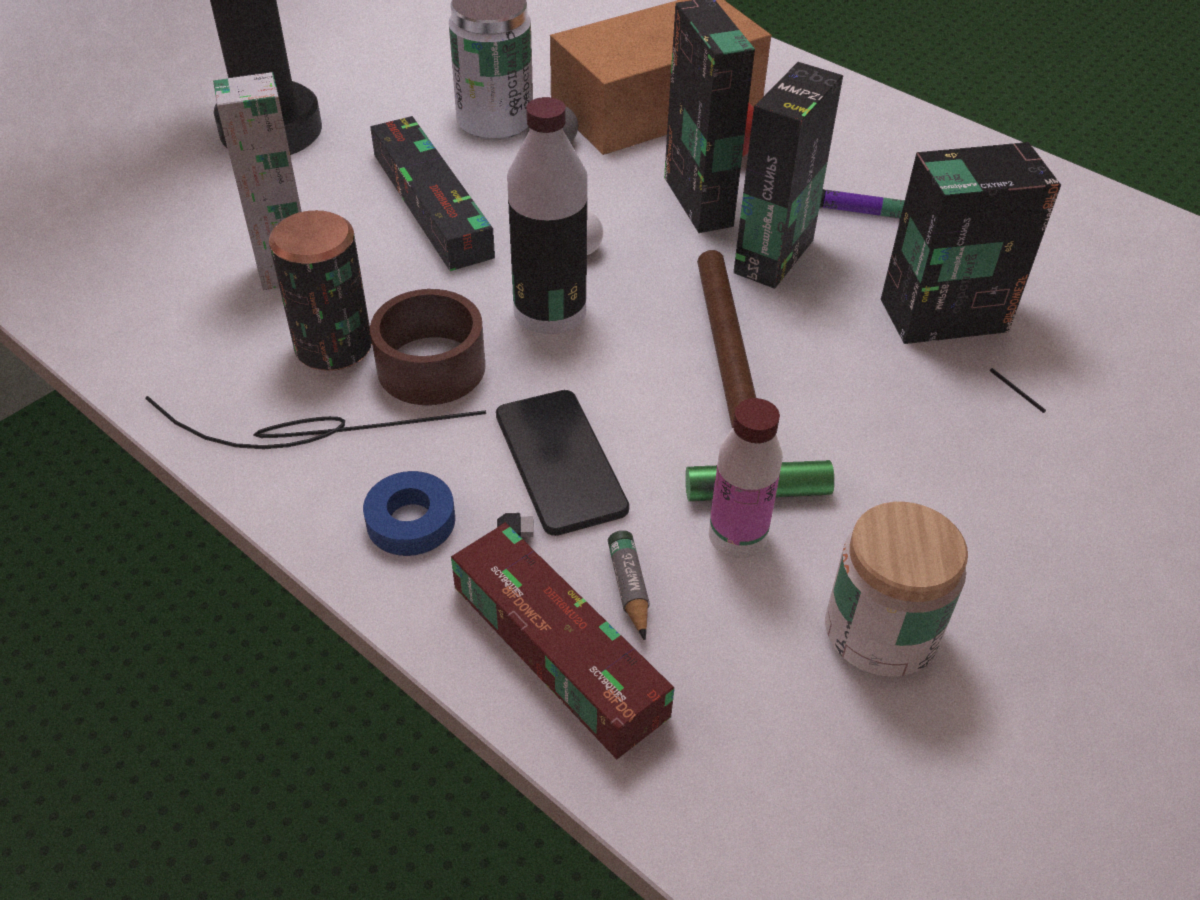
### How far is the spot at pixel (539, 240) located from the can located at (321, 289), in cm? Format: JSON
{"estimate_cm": 17.8}

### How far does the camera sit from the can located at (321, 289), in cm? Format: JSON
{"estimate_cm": 93.2}

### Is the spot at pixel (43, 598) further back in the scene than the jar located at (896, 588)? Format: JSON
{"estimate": true}

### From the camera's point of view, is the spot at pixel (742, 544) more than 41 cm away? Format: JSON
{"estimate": true}

